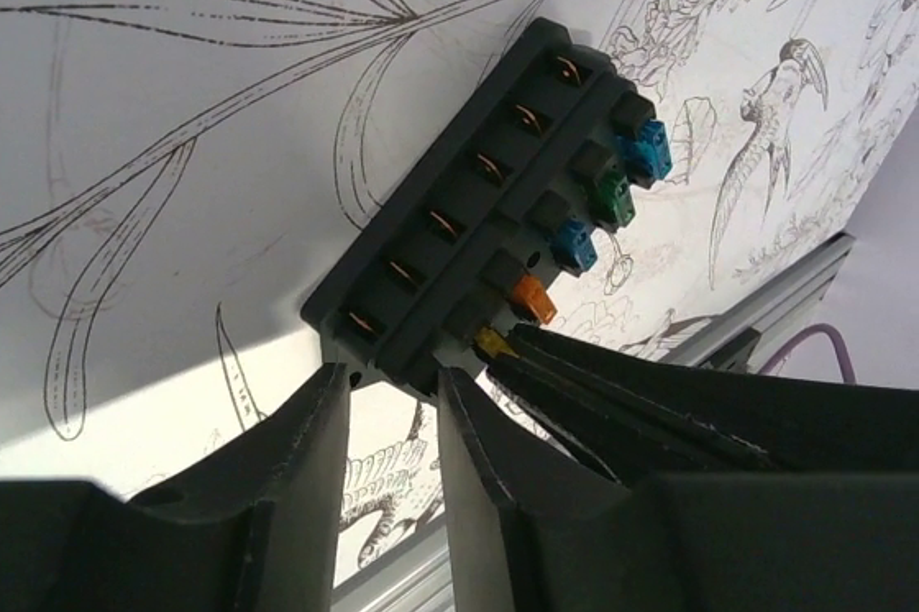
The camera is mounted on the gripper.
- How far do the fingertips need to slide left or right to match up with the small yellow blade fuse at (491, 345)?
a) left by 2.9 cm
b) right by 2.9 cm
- b) right by 2.9 cm
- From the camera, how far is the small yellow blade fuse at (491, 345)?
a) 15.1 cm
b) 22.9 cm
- a) 15.1 cm
